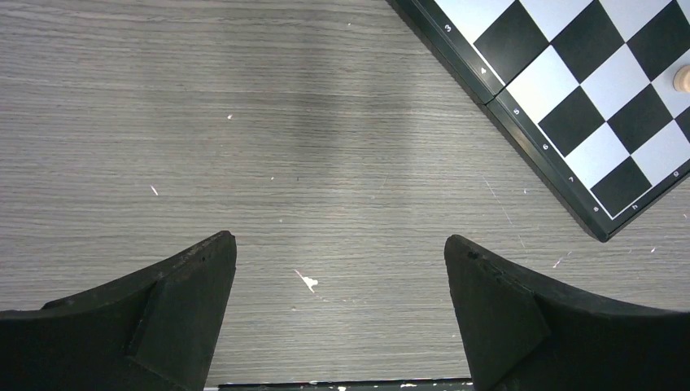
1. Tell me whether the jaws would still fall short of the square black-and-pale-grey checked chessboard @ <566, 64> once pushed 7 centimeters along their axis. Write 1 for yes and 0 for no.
1
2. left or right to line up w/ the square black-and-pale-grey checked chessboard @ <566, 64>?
right
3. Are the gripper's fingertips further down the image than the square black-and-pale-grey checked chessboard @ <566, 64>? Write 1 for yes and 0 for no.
1
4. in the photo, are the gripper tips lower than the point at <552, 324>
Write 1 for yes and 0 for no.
0
